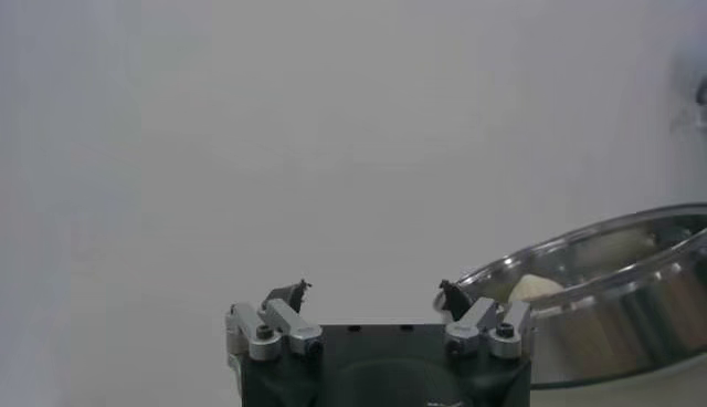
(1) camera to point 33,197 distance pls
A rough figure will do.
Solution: approximately 64 centimetres
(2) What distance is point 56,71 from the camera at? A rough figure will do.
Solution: approximately 67 centimetres
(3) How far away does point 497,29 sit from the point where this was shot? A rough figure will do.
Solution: approximately 85 centimetres
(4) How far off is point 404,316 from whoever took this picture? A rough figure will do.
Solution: approximately 71 centimetres
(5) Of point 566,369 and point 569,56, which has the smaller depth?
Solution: point 566,369
